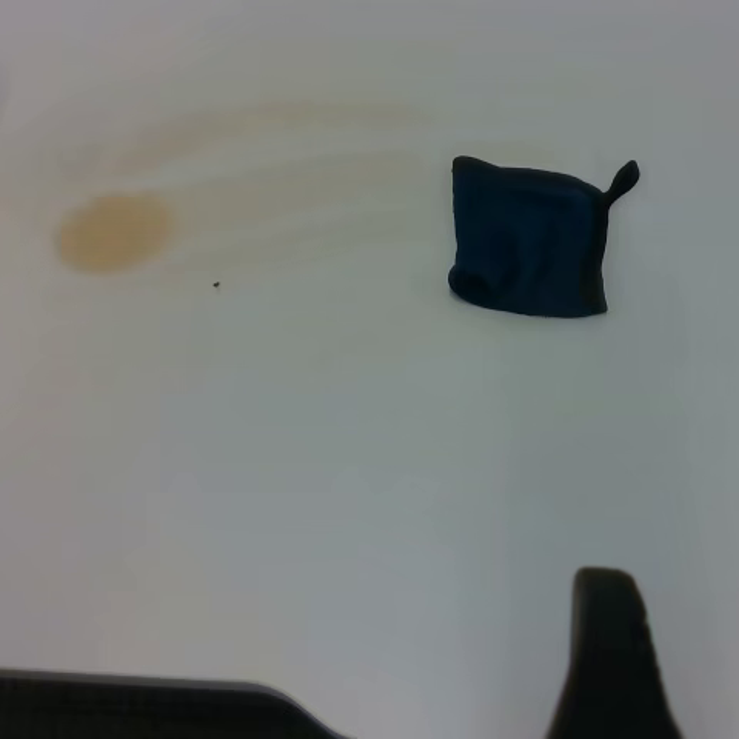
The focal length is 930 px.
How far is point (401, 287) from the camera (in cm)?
59.1
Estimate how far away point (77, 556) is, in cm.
49.6
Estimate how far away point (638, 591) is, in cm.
48.3
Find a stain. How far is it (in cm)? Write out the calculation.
Pixel: (111, 234)
Opposite edges: (57, 234), (171, 234)
Span in the image = 171 - 57 = 114 px
True span ~ 7.4 cm
Depth = focal length * true span / span in the image = 930 * 7.4 / 114 = 60.4 cm
